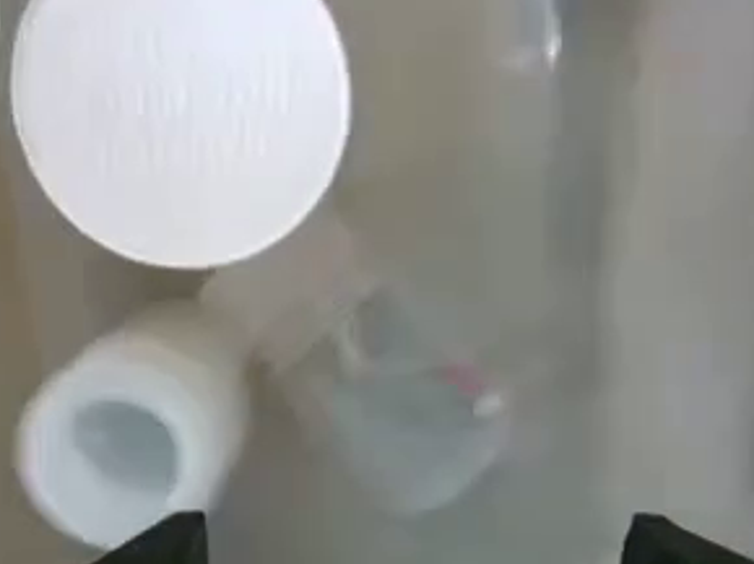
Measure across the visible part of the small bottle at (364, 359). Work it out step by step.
Real span: about 3.8 cm
Opposite edges: (301, 420), (420, 306)
Span in the image = sqrt((420 - 301)^2 + (420 - 306)^2) = 165 px
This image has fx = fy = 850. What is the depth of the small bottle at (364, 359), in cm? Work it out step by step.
Distance = focal length * real span / span in the image = 850 * 3.8 / 165 = 19.6 cm
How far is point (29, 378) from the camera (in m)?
0.201
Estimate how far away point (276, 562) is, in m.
0.211
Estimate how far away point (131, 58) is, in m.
0.115
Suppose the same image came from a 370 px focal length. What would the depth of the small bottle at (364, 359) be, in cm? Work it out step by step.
Distance = focal length * real span / span in the image = 370 * 3.8 / 165 = 8.5 cm
